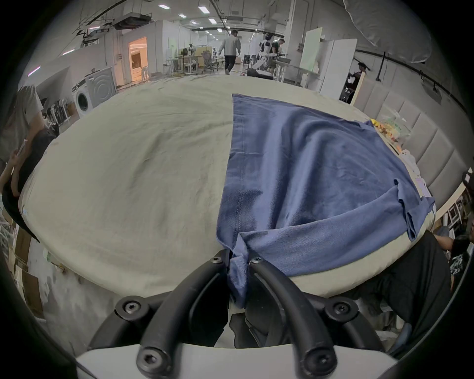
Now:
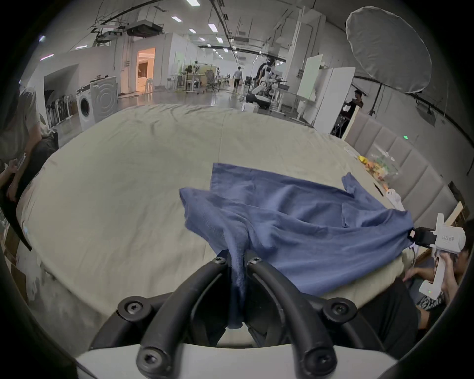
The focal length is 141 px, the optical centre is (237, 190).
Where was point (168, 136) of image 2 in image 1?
[178, 93]
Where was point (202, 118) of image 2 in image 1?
[209, 81]
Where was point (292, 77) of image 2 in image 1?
[293, 51]
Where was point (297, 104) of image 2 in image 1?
[300, 78]
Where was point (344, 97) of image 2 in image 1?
[348, 69]
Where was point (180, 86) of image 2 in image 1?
[177, 70]
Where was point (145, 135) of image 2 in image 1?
[153, 96]
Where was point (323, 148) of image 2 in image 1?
[335, 107]
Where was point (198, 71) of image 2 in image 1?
[194, 52]
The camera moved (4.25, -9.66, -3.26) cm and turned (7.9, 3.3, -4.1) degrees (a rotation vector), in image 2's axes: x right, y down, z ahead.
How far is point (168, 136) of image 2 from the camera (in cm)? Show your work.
In image 1: (178, 93)
Lens distortion: too large to triangulate
Estimated depth ≈ 43.9 cm
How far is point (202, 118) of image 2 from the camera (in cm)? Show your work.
In image 1: (209, 81)
Lens distortion: too large to triangulate
Estimated depth ≈ 63.3 cm
